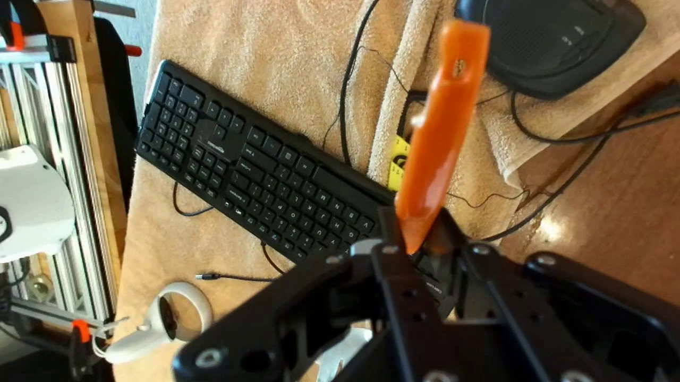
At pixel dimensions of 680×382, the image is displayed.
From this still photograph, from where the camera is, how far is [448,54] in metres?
0.114

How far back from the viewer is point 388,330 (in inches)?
3.62

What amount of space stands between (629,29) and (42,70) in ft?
2.405

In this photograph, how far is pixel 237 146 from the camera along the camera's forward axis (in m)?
0.469

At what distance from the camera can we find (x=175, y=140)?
501mm

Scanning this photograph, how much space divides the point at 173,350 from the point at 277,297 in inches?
24.99

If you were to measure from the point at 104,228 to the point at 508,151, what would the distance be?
0.648 m

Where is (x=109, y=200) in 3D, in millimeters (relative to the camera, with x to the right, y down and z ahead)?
(-394, 13, 657)

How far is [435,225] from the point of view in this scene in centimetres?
15.5

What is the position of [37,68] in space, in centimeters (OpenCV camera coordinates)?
(-45.9, -18.8, 58.8)

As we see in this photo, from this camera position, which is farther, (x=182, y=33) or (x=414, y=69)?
(x=182, y=33)

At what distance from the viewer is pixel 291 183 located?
445 mm

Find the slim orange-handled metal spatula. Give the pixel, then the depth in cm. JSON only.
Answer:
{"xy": [440, 133], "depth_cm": 12.8}

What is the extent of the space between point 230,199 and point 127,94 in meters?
0.352

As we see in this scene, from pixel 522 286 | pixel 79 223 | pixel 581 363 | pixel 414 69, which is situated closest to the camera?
pixel 581 363

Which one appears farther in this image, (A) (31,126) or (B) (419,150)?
(A) (31,126)

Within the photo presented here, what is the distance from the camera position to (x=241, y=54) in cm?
46.0

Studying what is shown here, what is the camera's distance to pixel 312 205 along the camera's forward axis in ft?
1.440
